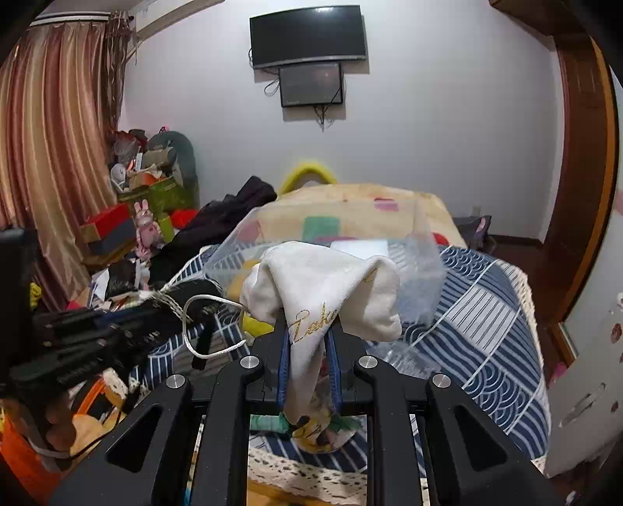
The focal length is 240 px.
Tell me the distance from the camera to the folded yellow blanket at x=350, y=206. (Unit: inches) Roughly 13.4 inches.
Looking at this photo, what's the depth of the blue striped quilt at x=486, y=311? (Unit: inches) Roughly 8.3 inches.
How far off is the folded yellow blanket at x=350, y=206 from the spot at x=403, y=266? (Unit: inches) Roughly 4.5 inches.
